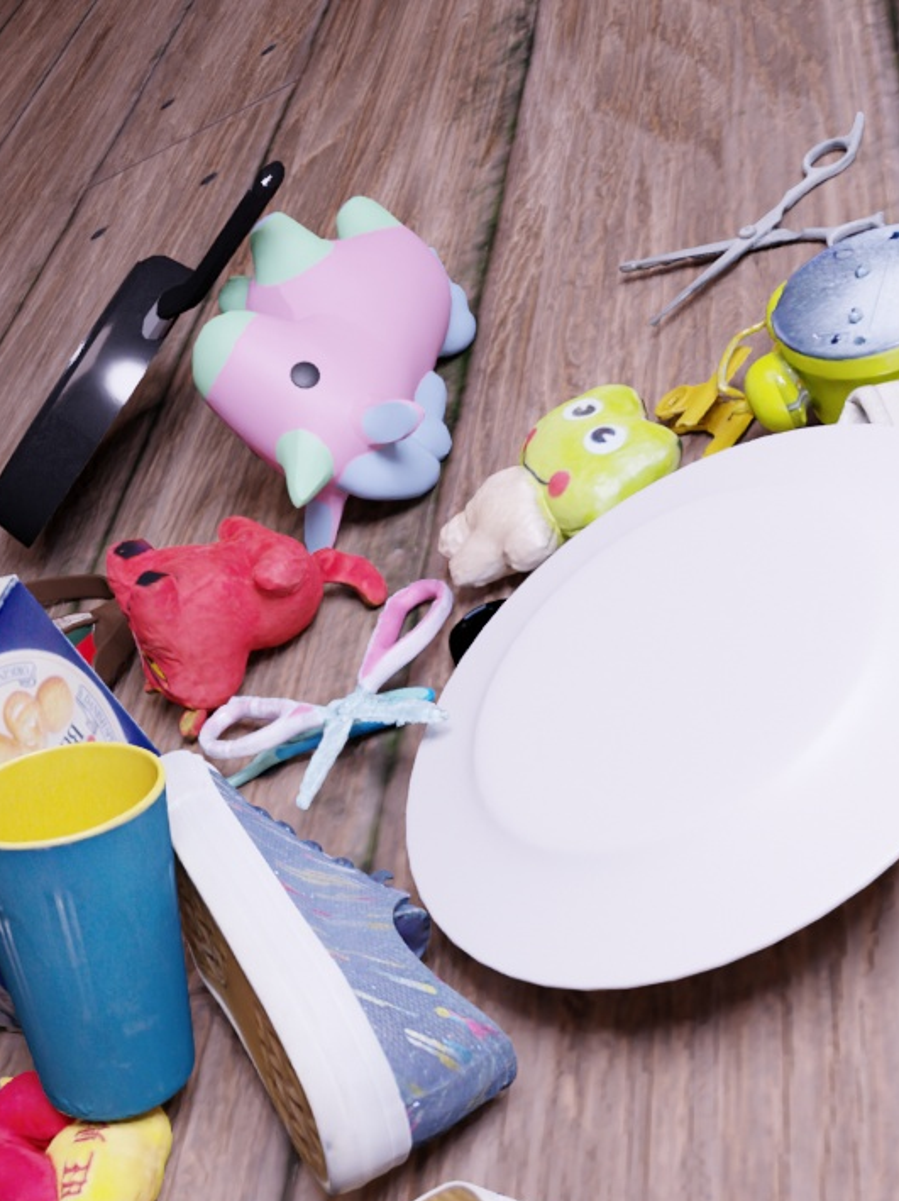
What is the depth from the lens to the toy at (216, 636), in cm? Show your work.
Opposite edges: (148, 689), (343, 551)
Real span across the view: about 11.8 cm
Apparent span = sqrt((343 - 148)^2 + (689 - 551)^2) = 239 px
Focal length: about 1550 px
Depth = focal length * real span / apparent span = 1550 * 11.8 / 239 = 76.5 cm
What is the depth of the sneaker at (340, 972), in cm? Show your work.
Opposite edges: (175, 751), (430, 1137)
Real span across the view: about 17.3 cm
Apparent span = sqrt((430 - 175)^2 + (1137 - 751)^2) = 463 px
Depth = focal length * real span / apparent span = 1550 * 17.3 / 463 = 57.9 cm
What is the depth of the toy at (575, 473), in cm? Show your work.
Opposite edges: (452, 581), (669, 429)
Real span across the view: about 12.1 cm
Apparent span = sqrt((669 - 452)^2 + (581 - 429)^2) = 265 px
Depth = focal length * real span / apparent span = 1550 * 12.1 / 265 = 70.8 cm
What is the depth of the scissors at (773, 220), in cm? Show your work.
Opposite edges: (619, 270), (864, 113)
Real span across the view: about 14.9 cm
Apparent span = sqrt((864 - 619)^2 + (270 - 113)^2) = 291 px
Depth = focal length * real span / apparent span = 1550 * 14.9 / 291 = 79.4 cm
